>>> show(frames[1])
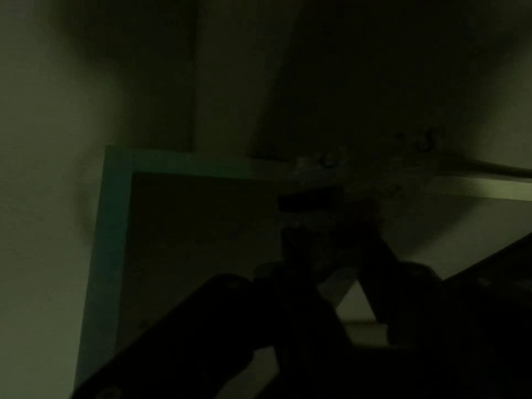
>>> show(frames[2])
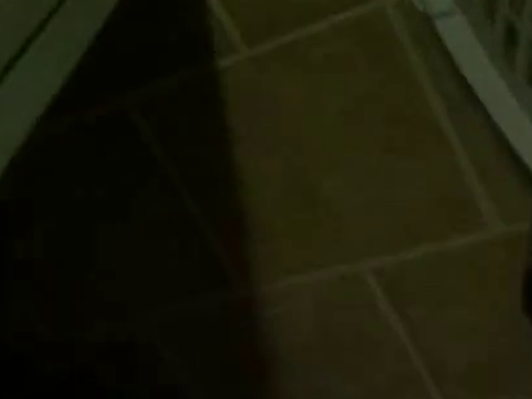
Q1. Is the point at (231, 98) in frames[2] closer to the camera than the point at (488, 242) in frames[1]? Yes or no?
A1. no

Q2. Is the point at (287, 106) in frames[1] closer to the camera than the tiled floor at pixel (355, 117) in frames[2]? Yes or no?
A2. yes

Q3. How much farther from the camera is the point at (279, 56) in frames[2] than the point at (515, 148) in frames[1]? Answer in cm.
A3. 74.1 cm

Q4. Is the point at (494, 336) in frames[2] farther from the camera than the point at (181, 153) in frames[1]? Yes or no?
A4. yes

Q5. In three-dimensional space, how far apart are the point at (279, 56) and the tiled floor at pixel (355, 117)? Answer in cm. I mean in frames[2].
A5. 10.3 cm

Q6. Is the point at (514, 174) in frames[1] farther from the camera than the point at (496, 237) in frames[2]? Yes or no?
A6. no

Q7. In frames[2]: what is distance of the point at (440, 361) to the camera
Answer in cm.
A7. 119.0 cm

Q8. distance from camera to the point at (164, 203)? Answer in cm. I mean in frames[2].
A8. 108.8 cm

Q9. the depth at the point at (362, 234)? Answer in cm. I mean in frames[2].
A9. 108.7 cm

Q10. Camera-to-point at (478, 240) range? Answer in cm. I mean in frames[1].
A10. 30.2 cm

